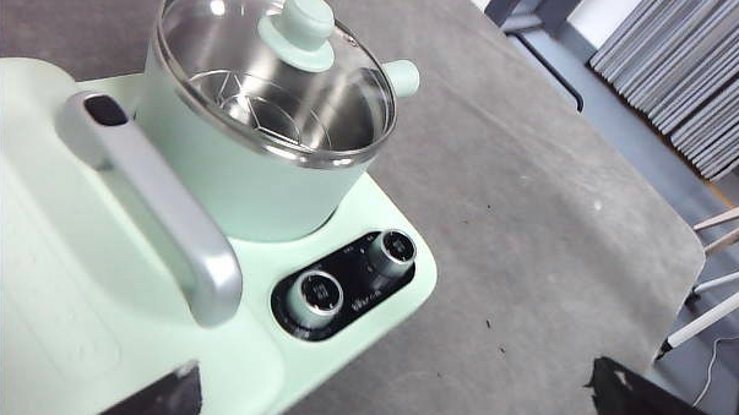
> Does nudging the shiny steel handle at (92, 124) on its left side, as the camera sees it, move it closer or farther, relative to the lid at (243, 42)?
closer
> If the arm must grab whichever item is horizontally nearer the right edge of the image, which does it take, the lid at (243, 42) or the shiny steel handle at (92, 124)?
the lid
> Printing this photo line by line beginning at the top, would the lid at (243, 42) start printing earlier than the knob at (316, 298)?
yes
